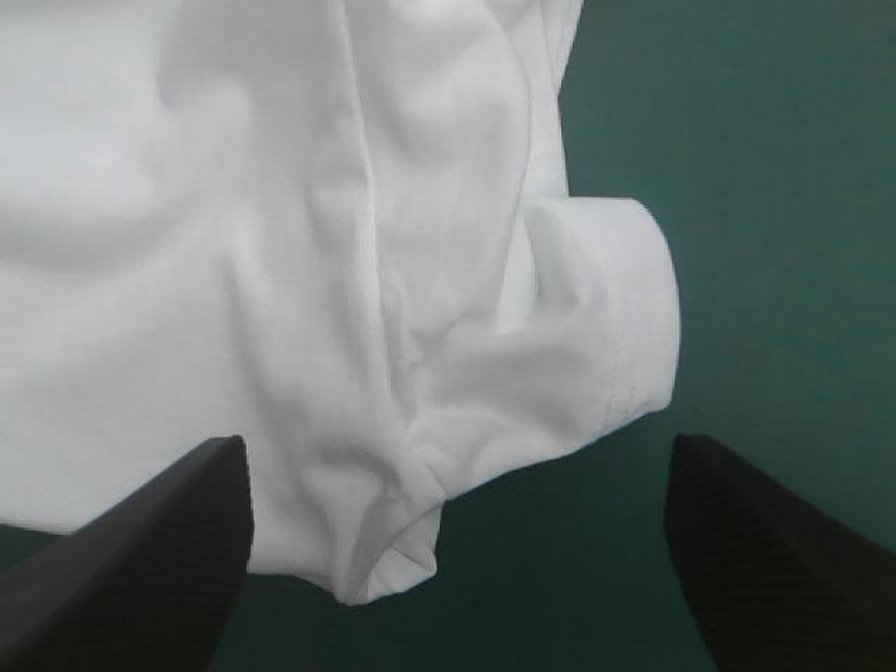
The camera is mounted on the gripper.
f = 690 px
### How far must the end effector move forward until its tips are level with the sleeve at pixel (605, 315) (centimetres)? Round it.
Around 4 cm

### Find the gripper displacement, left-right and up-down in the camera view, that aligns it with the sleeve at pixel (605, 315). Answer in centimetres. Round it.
3 cm right and 2 cm up

